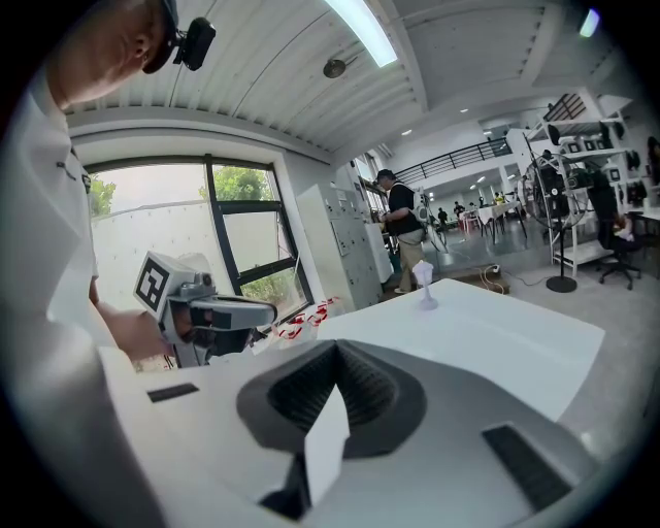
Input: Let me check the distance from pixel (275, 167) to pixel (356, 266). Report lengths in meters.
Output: approx. 1.88 meters
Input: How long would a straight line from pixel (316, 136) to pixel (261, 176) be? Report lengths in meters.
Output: approx. 1.13 meters
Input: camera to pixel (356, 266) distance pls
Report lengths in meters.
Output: approx. 1.98 meters
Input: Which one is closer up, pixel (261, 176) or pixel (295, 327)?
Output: pixel (295, 327)
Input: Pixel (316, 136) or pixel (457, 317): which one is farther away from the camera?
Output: pixel (316, 136)
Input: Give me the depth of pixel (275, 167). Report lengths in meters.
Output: approx. 2.04 meters
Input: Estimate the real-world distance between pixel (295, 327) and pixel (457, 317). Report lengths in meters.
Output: approx. 1.26 meters
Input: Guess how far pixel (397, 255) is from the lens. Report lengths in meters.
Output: approx. 3.14 meters
